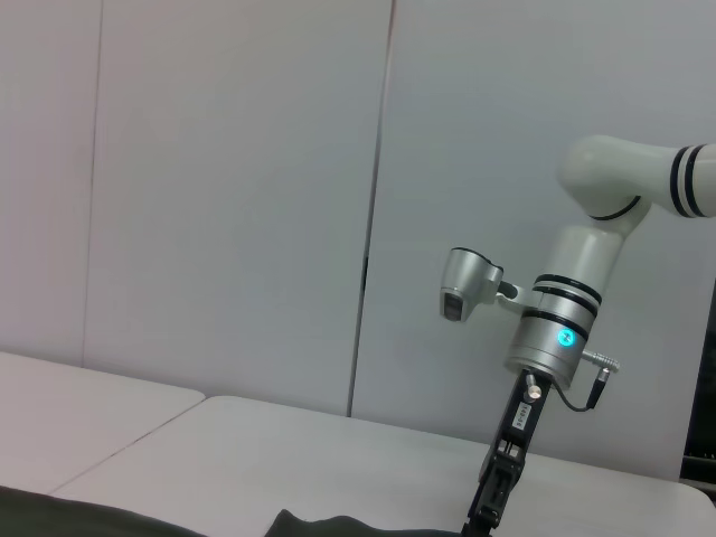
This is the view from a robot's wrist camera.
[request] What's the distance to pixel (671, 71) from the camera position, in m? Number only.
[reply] 0.747
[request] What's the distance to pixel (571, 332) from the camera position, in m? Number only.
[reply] 0.562
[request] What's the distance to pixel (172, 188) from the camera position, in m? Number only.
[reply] 0.896
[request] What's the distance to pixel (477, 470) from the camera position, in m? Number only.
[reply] 0.741
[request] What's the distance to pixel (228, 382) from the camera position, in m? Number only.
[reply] 0.908
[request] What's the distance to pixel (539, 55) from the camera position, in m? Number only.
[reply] 0.775
